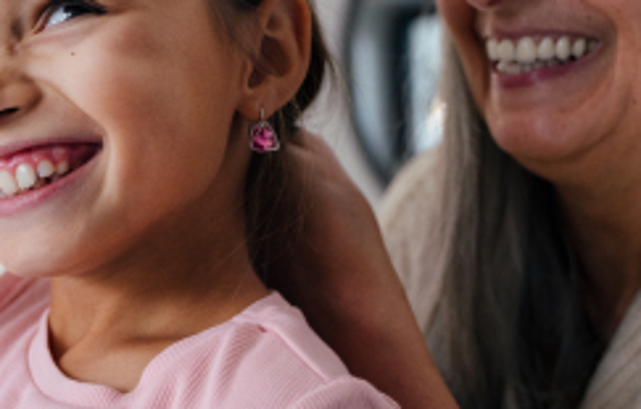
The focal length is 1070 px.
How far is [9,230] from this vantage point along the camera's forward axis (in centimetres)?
44

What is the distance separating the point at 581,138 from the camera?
0.73 metres

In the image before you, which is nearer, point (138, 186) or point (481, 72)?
point (138, 186)

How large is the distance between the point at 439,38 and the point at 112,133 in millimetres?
467

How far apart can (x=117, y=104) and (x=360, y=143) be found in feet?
1.66

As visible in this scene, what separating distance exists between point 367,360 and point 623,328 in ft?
0.79

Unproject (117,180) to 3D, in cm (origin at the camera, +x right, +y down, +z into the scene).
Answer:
(-8, -1, 44)

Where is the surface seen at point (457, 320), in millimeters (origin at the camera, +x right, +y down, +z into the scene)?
(103, 88, 844)

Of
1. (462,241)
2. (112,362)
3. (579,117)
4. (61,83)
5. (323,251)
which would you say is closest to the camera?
(61,83)

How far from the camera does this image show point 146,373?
471 millimetres

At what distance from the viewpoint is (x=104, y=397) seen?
0.48 metres

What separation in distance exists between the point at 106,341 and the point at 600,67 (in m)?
0.39

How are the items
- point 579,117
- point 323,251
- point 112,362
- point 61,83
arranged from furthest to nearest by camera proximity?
point 579,117
point 323,251
point 112,362
point 61,83

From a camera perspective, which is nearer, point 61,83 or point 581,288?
point 61,83

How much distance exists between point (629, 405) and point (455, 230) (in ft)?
0.64

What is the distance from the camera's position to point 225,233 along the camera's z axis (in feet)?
1.75

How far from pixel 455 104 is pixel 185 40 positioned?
0.42 m

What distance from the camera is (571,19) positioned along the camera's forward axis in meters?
0.72

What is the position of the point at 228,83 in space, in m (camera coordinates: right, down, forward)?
(-0.04, -0.06, 0.49)

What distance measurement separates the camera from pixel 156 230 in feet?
1.62

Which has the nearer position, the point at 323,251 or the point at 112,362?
the point at 112,362

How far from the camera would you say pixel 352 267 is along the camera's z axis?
1.97ft

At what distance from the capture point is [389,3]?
2.81ft
